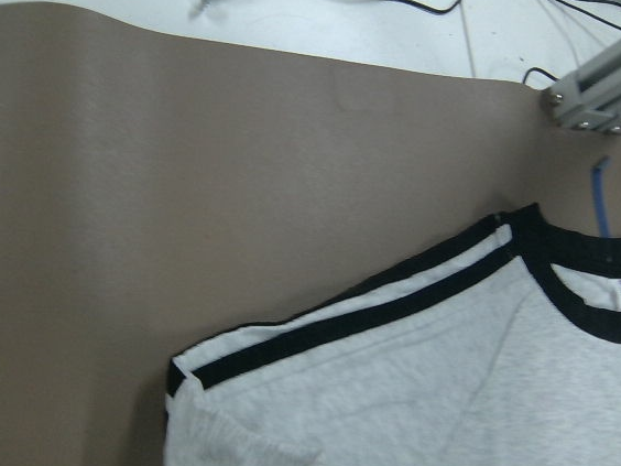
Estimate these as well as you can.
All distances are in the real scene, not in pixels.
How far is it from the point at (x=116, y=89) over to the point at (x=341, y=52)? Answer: My estimate is 25.1 centimetres.
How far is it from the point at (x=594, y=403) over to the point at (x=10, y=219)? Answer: My estimate is 33.5 centimetres.
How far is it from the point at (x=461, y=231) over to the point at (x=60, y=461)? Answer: My estimate is 24.1 centimetres.
